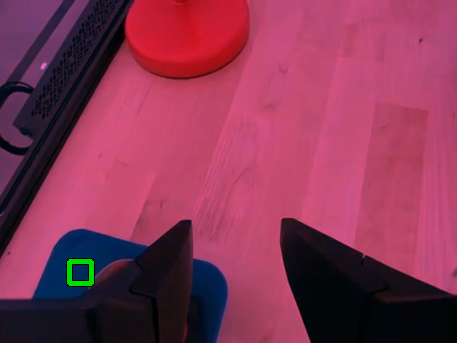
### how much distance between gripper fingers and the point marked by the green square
16.9 cm

